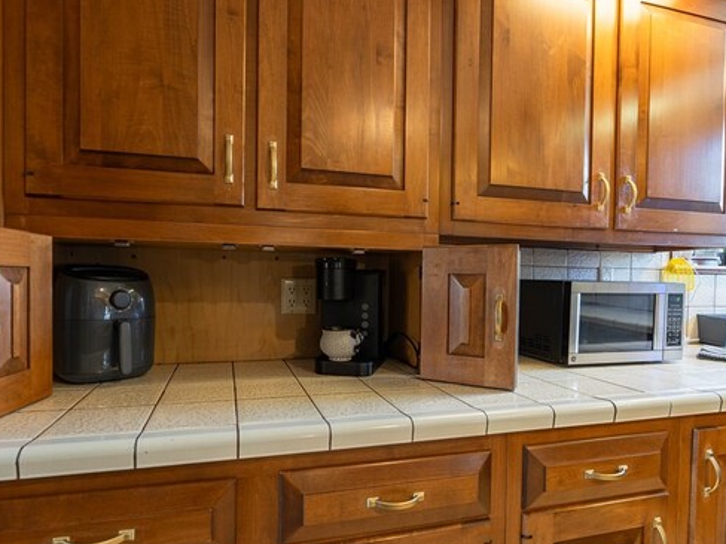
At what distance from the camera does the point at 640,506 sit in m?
0.99

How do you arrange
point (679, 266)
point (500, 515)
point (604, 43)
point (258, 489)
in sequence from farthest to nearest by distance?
point (679, 266) > point (604, 43) > point (500, 515) > point (258, 489)

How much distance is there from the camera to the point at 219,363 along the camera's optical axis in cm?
127

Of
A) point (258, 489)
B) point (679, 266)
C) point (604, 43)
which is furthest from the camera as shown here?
point (679, 266)

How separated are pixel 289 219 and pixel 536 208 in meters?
0.72

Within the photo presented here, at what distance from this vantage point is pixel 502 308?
40.3 inches

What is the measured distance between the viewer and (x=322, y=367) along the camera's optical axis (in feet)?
3.83

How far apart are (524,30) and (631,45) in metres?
0.39

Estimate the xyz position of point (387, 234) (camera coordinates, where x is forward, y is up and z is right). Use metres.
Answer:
(1.07, 0.10, 0.06)

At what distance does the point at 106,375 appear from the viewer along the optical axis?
977 millimetres

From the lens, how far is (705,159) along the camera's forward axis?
1.42m

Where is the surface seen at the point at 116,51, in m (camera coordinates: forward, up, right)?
(0.87, 0.48, -0.53)

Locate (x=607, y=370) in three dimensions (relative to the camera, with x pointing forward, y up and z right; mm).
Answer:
(1285, -303, 740)

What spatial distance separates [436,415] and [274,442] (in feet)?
1.07

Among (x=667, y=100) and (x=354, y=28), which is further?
(x=667, y=100)

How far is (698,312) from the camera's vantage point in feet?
6.38

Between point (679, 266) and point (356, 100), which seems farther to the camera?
point (679, 266)

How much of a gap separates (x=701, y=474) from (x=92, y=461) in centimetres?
135

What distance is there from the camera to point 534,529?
2.94ft

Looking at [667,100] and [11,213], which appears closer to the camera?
[11,213]

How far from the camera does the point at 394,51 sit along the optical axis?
1061mm

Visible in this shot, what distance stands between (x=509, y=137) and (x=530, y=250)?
2.04 feet

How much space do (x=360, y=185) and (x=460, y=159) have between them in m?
0.30
